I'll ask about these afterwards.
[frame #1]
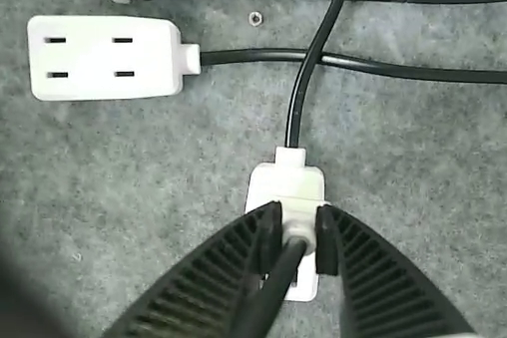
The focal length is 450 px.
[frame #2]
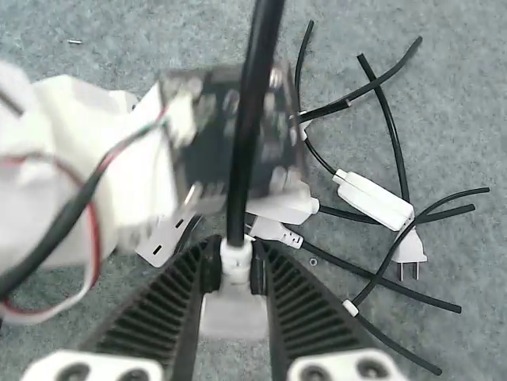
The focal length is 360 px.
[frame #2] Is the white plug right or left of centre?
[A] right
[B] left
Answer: A
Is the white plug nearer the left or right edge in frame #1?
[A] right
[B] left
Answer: B
